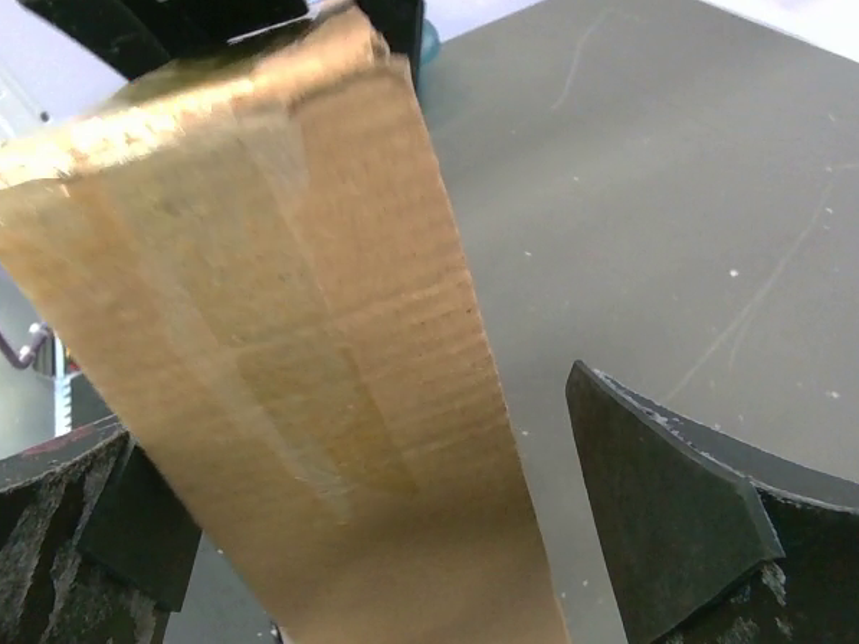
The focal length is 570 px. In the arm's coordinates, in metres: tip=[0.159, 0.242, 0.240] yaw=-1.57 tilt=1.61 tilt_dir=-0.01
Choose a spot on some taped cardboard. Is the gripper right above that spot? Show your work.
Taped cardboard: at (235, 242)
Where the gripper would land: (477, 608)
Offset right in the picture ≈ -0.010 m
Offset up in the picture ≈ -0.025 m (as if seen from straight overhead; perspective puts the point's pixel above the landing spot)
Picture right, in the arm's axes = (cos(yaw), sin(yaw)) = (cos(-1.57), sin(-1.57)) = (0.001, -1.000)
Picture up, in the arm's axes = (-sin(yaw), cos(yaw)) = (1.000, 0.001)
Move = offset right × picture right + offset up × picture up = -0.010 × (0.001, -1.000) + (-0.025) × (1.000, 0.001) = (-0.025, 0.010) m
Goal = tip + move = (0.159, 0.242) + (-0.025, 0.010) = (0.134, 0.252) m
Distance to move = √((-0.025)² + 0.010²) = 0.027 m
Lined up (within 0.02 m)? 0.027 ≥ 0.02, so no
